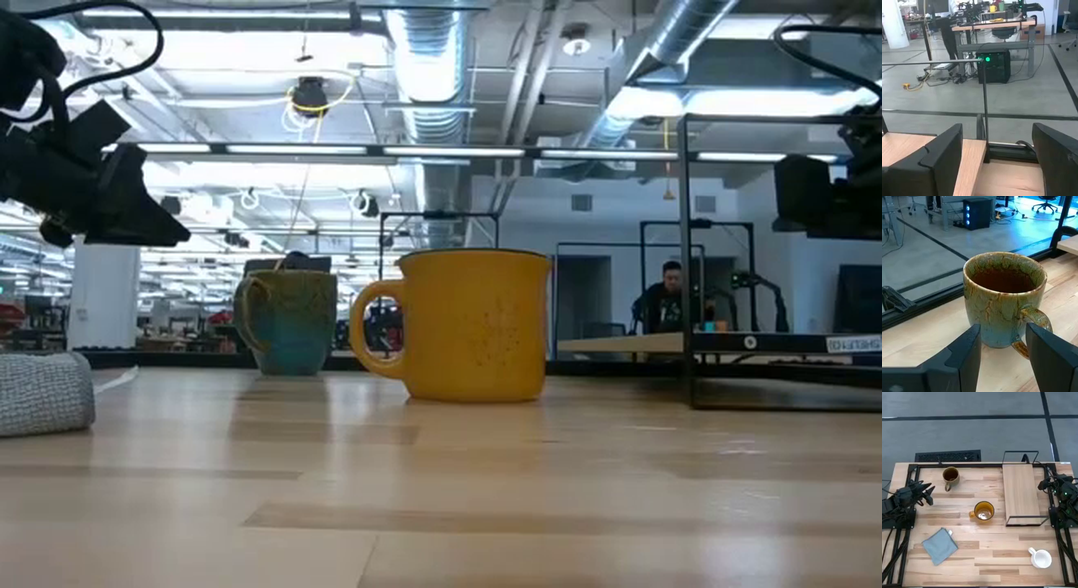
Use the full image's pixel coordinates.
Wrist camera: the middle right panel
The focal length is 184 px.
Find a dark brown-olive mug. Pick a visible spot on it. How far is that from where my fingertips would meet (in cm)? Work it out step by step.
Where the fingertips would meet: pixel (1003, 331), depth ≈ 11.0 cm
Dark brown-olive mug: pixel (1004, 299), depth ≈ 18.2 cm
Forward = object depth - fingertip depth = 18.2 - 11.0 = 7.2 cm
Right of the fingertips ≈ 0.8 cm
Down from the fingertips ≈ -2.0 cm
Distance = √(forward² + right² + down²) = √(7.2² + 0.8² + (-2.0)²) = 7.5 cm
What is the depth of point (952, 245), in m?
2.67
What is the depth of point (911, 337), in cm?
27.0
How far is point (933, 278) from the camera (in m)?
1.92
